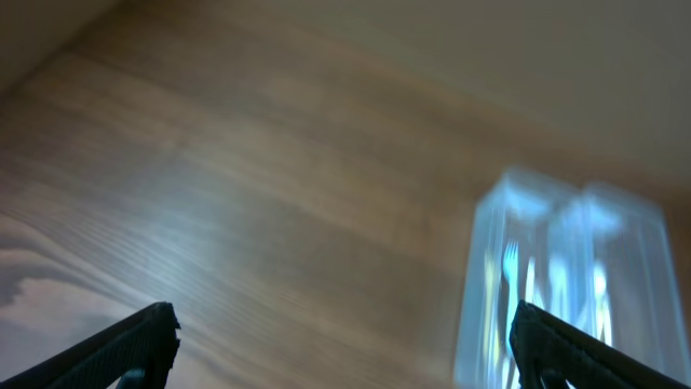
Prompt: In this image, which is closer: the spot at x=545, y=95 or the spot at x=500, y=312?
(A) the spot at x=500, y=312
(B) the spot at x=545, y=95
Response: (A)

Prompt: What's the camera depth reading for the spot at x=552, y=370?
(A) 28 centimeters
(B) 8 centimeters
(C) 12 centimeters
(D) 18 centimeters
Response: (B)

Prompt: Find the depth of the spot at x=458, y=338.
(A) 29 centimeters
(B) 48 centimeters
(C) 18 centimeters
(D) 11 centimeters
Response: (B)

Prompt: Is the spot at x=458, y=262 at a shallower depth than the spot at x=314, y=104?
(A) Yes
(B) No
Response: (A)

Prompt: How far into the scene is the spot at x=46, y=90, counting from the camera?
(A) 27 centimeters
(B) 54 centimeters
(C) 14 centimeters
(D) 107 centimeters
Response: (B)

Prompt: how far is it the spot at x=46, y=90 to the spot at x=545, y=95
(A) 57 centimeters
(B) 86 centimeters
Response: (B)

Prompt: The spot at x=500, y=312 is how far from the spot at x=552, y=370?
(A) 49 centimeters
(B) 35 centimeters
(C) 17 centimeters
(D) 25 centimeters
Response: (A)

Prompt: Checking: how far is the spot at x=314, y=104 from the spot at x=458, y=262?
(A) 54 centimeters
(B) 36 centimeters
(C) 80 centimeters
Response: (B)

